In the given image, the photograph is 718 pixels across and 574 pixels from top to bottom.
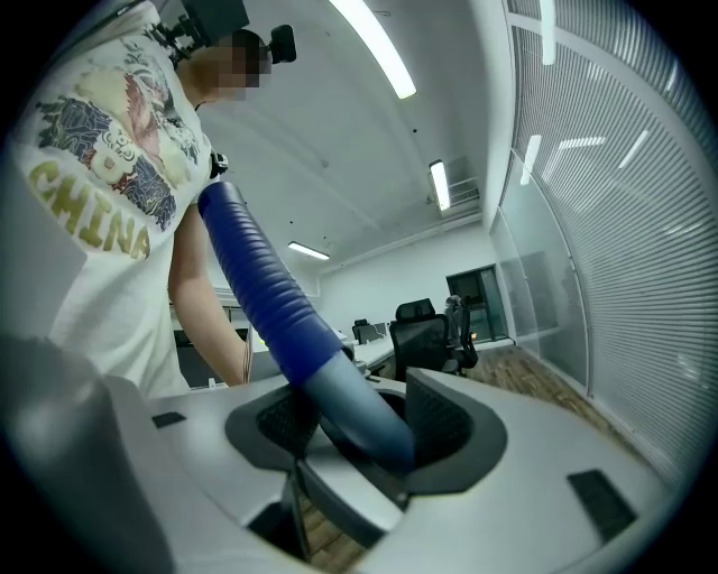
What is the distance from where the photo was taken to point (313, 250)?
4.040 metres

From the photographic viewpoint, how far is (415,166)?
2796mm

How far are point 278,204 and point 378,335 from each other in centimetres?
323.6

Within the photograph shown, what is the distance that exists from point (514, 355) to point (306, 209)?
16.673 ft

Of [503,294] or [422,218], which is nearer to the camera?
[503,294]

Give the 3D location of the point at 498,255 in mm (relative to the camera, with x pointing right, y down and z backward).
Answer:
(2959, -734, -3083)

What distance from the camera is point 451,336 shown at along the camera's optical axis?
277.1cm

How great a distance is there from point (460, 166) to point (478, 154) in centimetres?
94.6

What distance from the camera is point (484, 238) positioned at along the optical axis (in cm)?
356.9

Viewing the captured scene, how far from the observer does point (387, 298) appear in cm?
466.5

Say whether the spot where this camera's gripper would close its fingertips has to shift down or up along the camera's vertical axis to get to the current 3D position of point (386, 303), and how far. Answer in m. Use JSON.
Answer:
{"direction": "down", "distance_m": 0.353}

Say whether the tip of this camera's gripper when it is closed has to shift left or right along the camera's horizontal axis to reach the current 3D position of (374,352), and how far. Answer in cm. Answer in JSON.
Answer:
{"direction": "right", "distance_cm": 12.6}

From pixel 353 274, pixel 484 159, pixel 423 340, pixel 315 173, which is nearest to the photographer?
pixel 423 340

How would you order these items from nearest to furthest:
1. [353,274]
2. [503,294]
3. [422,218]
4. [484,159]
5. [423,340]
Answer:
[423,340] < [484,159] < [503,294] < [422,218] < [353,274]

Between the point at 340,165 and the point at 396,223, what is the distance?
2.421 meters

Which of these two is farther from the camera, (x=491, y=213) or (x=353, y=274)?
(x=353, y=274)

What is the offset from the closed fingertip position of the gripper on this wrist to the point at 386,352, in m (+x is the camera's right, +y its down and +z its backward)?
(0.247, 0.592, -1.533)

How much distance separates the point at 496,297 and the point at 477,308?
1.840ft

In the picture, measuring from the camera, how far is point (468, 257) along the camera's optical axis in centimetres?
377.4

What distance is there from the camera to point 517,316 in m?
2.618

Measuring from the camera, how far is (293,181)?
103.32 inches

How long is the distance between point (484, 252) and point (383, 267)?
8.783ft

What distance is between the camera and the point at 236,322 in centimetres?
374.3

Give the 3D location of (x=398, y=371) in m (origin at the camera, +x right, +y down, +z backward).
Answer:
(0.328, 0.754, -1.435)

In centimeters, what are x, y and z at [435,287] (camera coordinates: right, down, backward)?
(185.9, -2.8, -411.4)

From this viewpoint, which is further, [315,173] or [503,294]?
[503,294]

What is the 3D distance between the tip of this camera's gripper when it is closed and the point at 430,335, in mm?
1431
